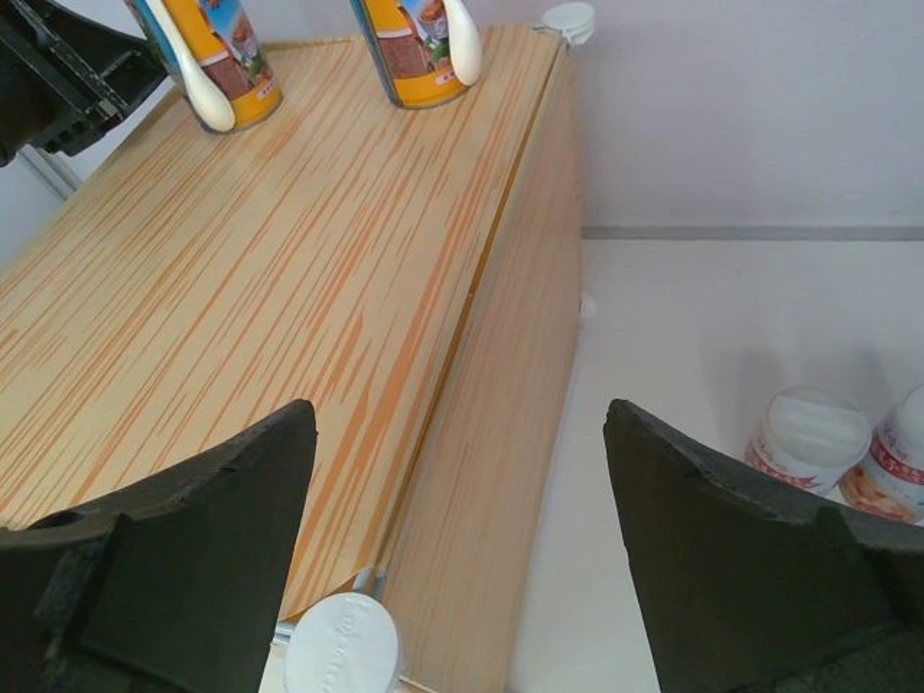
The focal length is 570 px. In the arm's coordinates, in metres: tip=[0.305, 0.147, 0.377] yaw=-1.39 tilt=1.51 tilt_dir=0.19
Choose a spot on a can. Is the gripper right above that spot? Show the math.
Can: pixel (406, 32)
Where the gripper would land: (550, 632)
Offset right in the image ≈ -0.036 m
Offset up in the image ≈ 0.264 m
Image right, in the arm's axes = (cos(yaw), sin(yaw)) = (cos(-1.39), sin(-1.39)) = (0.180, -0.984)
Image up, in the arm's axes = (-sin(yaw), cos(yaw)) = (0.984, 0.180)
Move = offset right × image right + offset up × image up = -0.036 × (0.180, -0.984) + 0.264 × (0.984, 0.180) = (0.253, 0.083) m
Target = tip + move = (0.305, 0.147) + (0.253, 0.083) = (0.558, 0.230) m
Distance to move = √(0.253² + 0.083²) = 0.266 m
Lined up (within 0.02 m)? 0.266 ≥ 0.02, so no
